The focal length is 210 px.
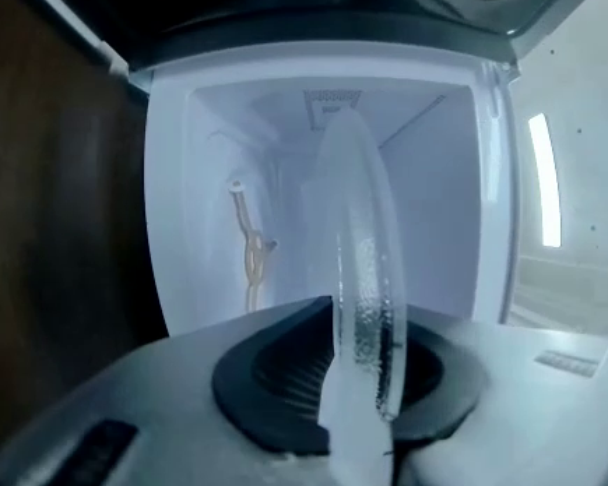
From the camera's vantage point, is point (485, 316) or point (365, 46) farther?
point (485, 316)

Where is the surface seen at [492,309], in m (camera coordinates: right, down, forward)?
(0.126, 0.053, 0.113)

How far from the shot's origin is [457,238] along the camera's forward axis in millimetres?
124

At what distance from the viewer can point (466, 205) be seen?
0.111 metres

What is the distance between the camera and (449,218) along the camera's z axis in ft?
0.430

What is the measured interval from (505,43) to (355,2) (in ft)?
0.301

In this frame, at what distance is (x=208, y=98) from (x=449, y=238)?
19.9 centimetres

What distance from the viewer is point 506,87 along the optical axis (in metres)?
0.074

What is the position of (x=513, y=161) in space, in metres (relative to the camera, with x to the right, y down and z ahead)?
(0.133, -0.046, 0.088)

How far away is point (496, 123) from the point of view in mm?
85

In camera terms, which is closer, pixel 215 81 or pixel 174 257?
pixel 215 81

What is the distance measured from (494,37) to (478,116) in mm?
49

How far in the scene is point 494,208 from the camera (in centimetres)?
9.8

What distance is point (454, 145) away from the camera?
11.0 centimetres

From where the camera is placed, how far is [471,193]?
0.105 meters

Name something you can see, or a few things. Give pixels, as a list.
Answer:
- glass turntable plate (357, 261)

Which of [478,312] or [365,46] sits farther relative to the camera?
[478,312]

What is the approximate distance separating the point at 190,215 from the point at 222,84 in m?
0.088
